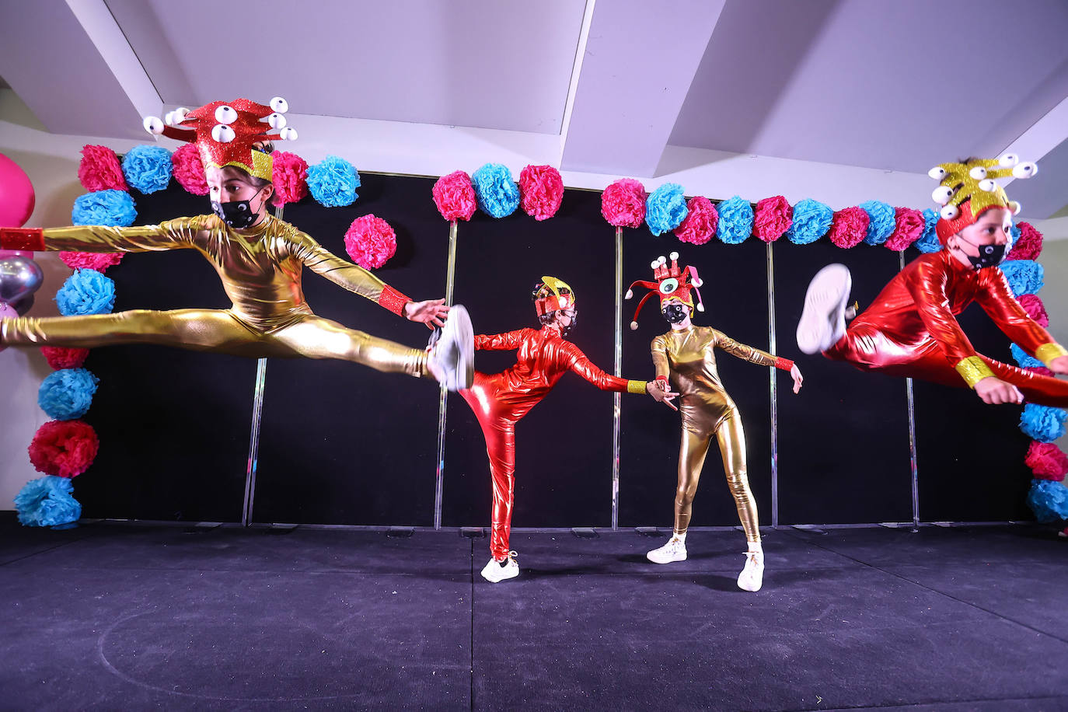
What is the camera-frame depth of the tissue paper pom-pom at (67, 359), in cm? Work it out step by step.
Edge pixels: (41, 351), (88, 353)
Physical span across the view ≈ 35.3 cm
Span in pixels = √((88 - 41)² + (353 - 351)²) = 47 px
Focal length ≈ 490 px
Depth = focal length · physical span / span in pixels = 490 · 35.3 / 47 = 368.0 cm
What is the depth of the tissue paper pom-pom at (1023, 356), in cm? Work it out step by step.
Edge pixels: (1011, 343), (1043, 366)
Physical span across the view ≈ 36.2 cm
Span in pixels = √((1043 - 1011)² + (366 - 343)²) = 39 px
Depth = focal length · physical span / span in pixels = 490 · 36.2 / 39 = 454.8 cm
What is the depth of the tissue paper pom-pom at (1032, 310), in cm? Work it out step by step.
Edge pixels: (1023, 294), (1047, 326)
Physical span across the view ≈ 33.9 cm
Span in pixels = √((1047 - 1023)² + (326 - 294)²) = 40 px
Depth = focal length · physical span / span in pixels = 490 · 33.9 / 40 = 415.3 cm
